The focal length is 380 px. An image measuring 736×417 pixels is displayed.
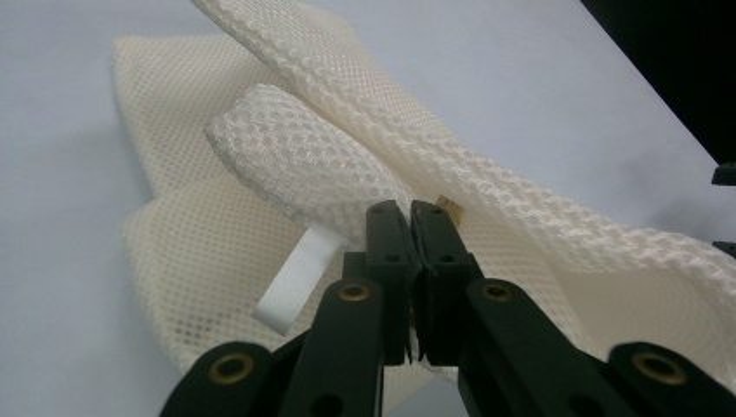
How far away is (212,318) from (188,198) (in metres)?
0.072

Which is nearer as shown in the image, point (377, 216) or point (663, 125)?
point (377, 216)

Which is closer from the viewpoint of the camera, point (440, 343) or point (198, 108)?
point (440, 343)

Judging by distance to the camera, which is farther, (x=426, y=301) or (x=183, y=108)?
(x=183, y=108)

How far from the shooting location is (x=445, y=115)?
0.336 metres

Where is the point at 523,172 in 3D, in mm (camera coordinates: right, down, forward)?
(141, -33, 341)

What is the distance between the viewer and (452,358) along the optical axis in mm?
80

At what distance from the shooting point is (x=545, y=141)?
0.372m

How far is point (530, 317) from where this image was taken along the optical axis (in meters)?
0.065

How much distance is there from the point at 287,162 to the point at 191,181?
0.425 ft

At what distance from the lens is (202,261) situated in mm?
200

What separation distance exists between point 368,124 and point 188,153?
0.145 metres

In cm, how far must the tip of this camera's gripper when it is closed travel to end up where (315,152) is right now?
3.9

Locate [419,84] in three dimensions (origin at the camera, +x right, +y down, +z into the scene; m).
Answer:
(0.046, -0.113, 0.341)

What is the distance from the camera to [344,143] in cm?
12.4

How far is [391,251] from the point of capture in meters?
0.084

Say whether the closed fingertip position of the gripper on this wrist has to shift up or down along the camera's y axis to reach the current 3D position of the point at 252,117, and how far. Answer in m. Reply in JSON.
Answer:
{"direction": "up", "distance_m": 0.039}

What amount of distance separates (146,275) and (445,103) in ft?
0.887

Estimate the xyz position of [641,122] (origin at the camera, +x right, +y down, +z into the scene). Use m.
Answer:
(0.328, -0.104, 0.448)

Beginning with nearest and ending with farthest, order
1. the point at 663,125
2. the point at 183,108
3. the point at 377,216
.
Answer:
the point at 377,216, the point at 183,108, the point at 663,125

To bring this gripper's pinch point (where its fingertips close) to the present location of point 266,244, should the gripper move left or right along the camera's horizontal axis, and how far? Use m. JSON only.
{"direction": "left", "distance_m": 0.066}

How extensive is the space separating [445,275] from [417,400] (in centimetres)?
18.3

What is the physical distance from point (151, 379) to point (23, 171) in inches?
5.27

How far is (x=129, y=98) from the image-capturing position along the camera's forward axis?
0.790 feet

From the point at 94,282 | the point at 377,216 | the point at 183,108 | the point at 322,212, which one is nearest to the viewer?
the point at 377,216

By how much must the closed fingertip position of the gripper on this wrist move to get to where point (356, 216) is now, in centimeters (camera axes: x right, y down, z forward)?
(-1.3, -0.5, 0.9)

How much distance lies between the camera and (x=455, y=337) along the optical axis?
0.079 meters
